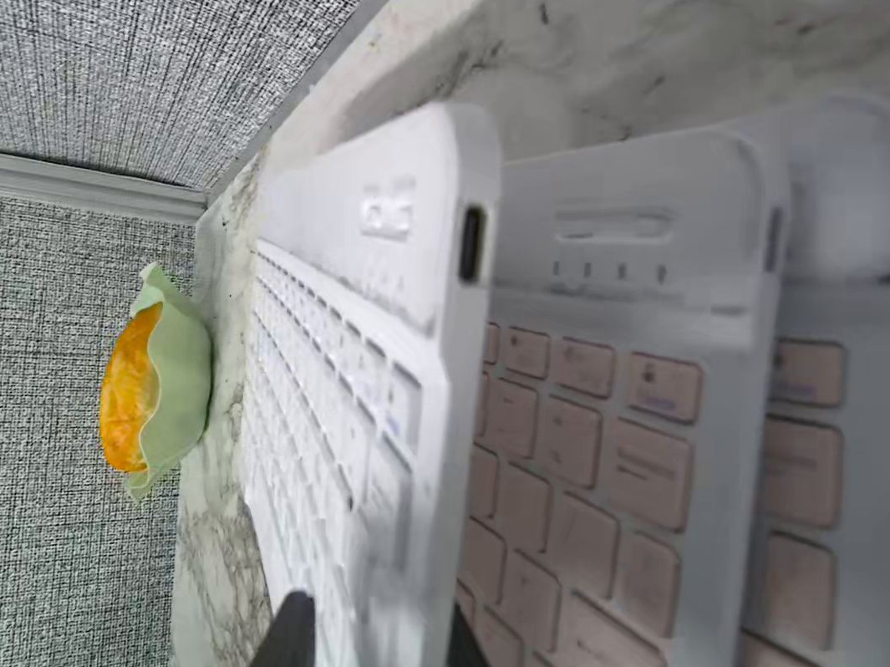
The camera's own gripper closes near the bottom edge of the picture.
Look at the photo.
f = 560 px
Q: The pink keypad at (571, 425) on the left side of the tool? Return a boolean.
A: false
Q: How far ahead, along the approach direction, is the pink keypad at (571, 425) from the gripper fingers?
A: 3.3 cm
